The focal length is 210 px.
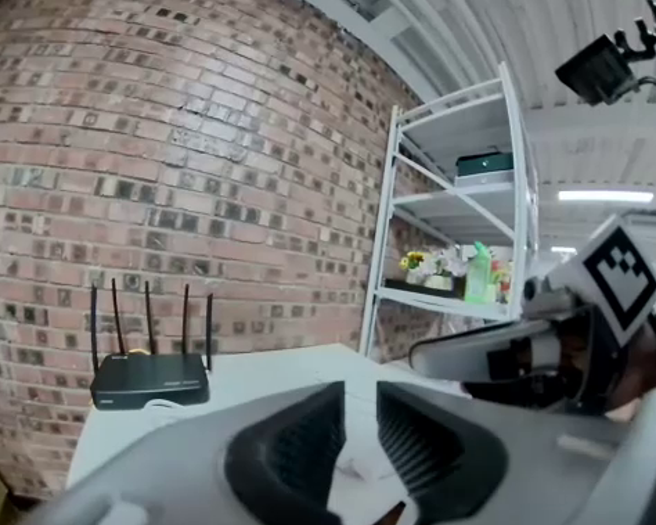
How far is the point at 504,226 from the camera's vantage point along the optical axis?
19.21 inches

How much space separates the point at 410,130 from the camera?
92.4cm

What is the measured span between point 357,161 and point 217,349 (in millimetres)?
900

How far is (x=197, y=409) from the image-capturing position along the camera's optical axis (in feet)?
1.075

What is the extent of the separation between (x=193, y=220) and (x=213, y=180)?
5.20 inches

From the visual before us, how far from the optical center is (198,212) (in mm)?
555

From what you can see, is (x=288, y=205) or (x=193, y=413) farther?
(x=288, y=205)

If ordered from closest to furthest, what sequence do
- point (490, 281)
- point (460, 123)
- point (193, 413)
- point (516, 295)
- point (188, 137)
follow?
point (193, 413) → point (516, 295) → point (188, 137) → point (490, 281) → point (460, 123)

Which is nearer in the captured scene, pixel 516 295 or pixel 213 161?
pixel 516 295

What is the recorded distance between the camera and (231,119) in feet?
1.893

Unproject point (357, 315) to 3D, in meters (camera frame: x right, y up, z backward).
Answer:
(0.133, -0.238, -0.912)

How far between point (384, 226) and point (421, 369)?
2.725 feet

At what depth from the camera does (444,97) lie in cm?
68.4

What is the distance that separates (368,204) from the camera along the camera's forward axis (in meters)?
0.918

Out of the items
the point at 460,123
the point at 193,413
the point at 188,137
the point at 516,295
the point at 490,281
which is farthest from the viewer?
the point at 460,123

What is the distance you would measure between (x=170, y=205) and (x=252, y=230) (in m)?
0.248

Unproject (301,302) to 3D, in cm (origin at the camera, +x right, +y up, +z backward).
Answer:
(-10.0, -14.6, -75.1)

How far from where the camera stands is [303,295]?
759 mm

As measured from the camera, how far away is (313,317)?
784 millimetres

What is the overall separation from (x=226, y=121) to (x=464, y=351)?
31.18 inches

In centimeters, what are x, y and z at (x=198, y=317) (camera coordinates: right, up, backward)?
(-38.6, -15.7, -56.0)

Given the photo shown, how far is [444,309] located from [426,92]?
152.4 centimetres

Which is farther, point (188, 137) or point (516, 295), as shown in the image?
point (188, 137)
